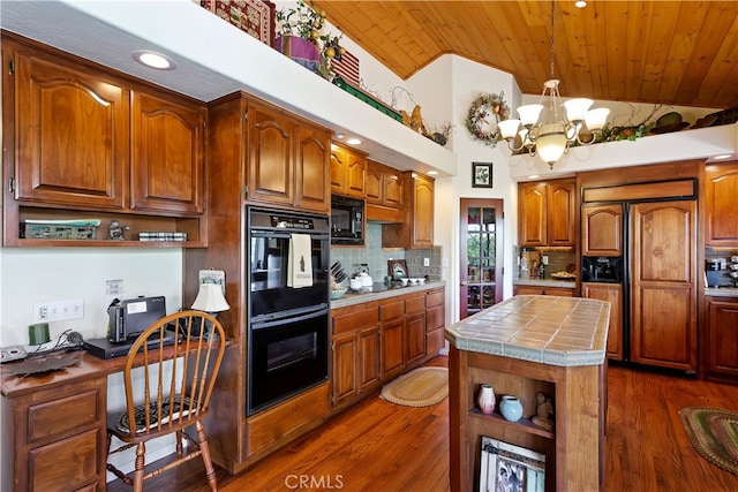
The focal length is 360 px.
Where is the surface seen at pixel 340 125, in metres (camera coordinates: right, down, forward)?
(-0.21, -0.92, 2.74)

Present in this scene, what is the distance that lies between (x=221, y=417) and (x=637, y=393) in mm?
3619

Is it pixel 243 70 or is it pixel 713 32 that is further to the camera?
pixel 713 32

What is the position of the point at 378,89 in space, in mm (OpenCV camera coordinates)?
(120, -1915, 4426)

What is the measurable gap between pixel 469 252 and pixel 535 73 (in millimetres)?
2324

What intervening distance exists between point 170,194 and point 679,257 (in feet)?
15.6

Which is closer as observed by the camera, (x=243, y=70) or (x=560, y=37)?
(x=243, y=70)

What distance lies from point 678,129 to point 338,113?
12.2 feet

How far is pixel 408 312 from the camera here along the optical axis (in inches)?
150

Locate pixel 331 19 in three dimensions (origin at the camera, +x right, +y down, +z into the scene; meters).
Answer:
(-0.37, -2.24, 3.58)

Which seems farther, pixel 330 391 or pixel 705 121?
pixel 705 121

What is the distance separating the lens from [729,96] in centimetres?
387

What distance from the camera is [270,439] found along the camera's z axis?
234 centimetres

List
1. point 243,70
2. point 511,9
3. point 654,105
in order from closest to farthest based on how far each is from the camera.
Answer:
point 243,70 → point 511,9 → point 654,105

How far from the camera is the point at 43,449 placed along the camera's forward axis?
1.46 meters

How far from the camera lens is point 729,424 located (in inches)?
109

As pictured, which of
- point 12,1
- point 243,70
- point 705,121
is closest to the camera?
point 12,1

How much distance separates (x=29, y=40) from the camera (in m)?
1.62

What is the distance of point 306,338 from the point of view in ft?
8.59

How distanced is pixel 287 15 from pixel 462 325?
256cm

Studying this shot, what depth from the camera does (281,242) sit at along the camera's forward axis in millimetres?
2457

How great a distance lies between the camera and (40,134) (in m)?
1.66

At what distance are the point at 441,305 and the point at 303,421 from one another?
2.37m
